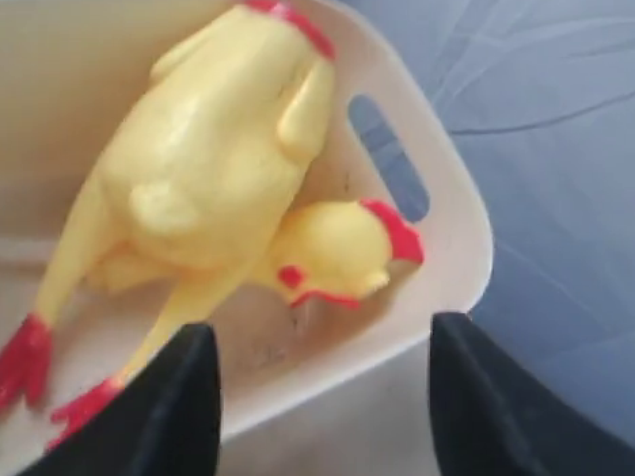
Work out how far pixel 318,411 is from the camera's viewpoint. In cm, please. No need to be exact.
approx. 39 centimeters
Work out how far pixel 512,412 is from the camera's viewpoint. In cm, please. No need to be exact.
approx. 9 centimeters
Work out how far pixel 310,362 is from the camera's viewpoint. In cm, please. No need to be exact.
approx. 38 centimeters
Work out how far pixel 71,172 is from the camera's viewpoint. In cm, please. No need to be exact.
approx. 35 centimeters
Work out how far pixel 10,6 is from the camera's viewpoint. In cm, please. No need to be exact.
approx. 24 centimeters
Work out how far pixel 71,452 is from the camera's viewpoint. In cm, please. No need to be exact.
approx. 8 centimeters
